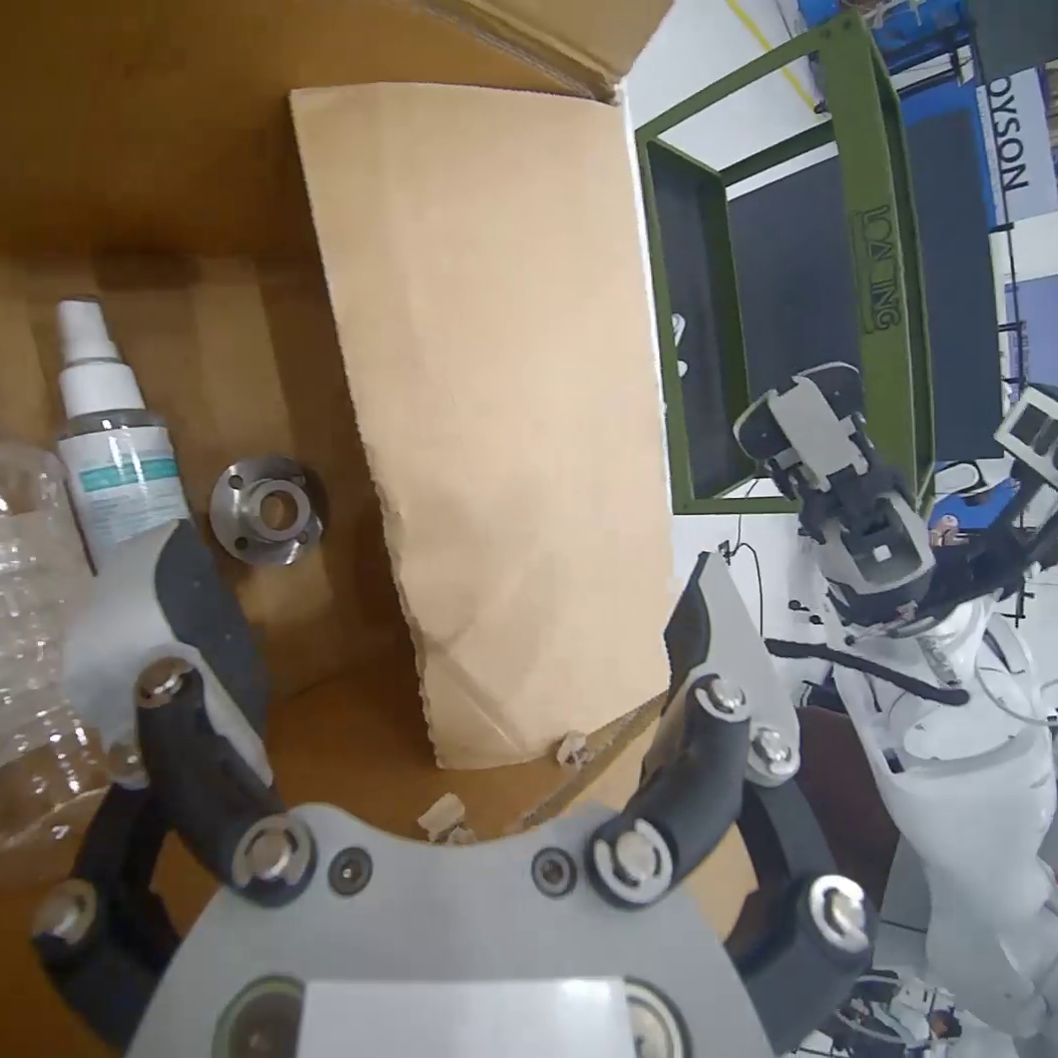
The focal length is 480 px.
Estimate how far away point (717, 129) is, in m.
2.040
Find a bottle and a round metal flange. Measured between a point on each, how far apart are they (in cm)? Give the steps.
Bottle: at (116, 450), depth ≈ 17.7 cm
Round metal flange: at (258, 534), depth ≈ 22.9 cm
Gap in the image plane ≈ 4.7 cm
Depth gap = 22.9 − 17.7 = 5.2 cm
Total distance = √(gap in the image plane² + depth gap²) = √(4.7² + 5.2²) = 7.0 cm
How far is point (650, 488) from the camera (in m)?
0.192
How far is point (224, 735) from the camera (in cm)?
7.8
